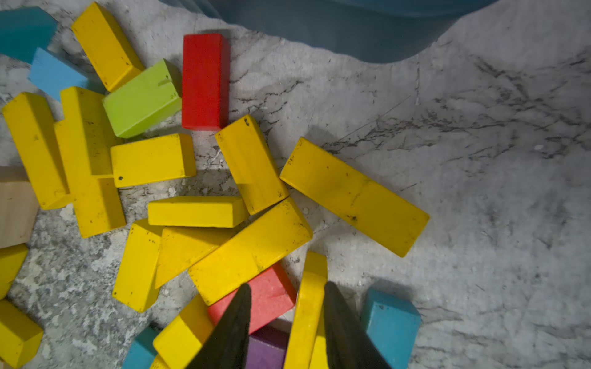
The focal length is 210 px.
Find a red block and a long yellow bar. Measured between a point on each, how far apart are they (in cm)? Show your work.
Red block: at (206, 49), depth: about 14.3 cm
Long yellow bar: at (280, 231), depth: about 14.1 cm
Difference in the image plane: about 12.7 cm
Depth difference = 14.3 - 14.1 = 0.2 cm
Distance = sqrt(difference in the image plane^2 + depth difference^2) = sqrt(12.7^2 + 0.2^2) = 12.7 cm
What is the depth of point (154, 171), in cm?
15.5
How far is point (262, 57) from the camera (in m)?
0.15
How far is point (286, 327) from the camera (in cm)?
15.7
